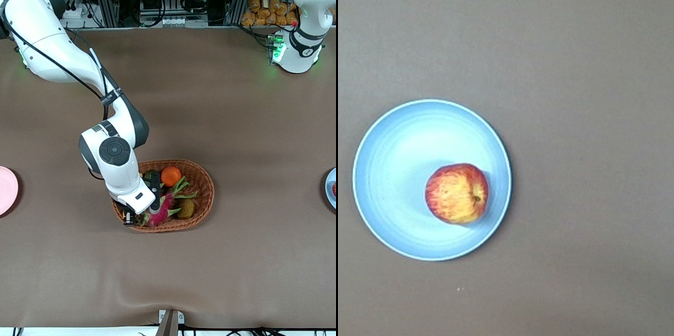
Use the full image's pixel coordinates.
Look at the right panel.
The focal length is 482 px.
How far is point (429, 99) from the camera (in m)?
0.588
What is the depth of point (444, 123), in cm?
60.0
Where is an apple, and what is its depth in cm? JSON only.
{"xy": [456, 194], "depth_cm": 54.9}
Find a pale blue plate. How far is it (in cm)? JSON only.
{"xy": [387, 192], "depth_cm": 62.0}
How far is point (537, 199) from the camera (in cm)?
61.8
